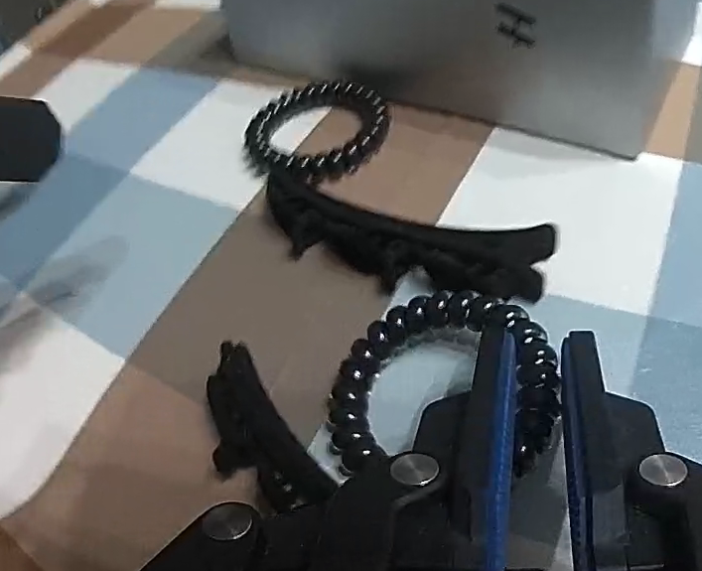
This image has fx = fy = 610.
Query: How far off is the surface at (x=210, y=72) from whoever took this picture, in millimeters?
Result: 265 millimeters.
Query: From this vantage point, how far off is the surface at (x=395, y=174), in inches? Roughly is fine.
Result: 8 inches.
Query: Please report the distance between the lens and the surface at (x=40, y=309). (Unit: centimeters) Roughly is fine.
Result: 19 centimeters.
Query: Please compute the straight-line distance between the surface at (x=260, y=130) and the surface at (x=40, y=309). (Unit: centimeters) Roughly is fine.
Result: 10 centimeters.
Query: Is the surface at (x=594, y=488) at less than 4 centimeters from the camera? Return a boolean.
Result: False
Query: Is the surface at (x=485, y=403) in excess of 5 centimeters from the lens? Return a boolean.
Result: True
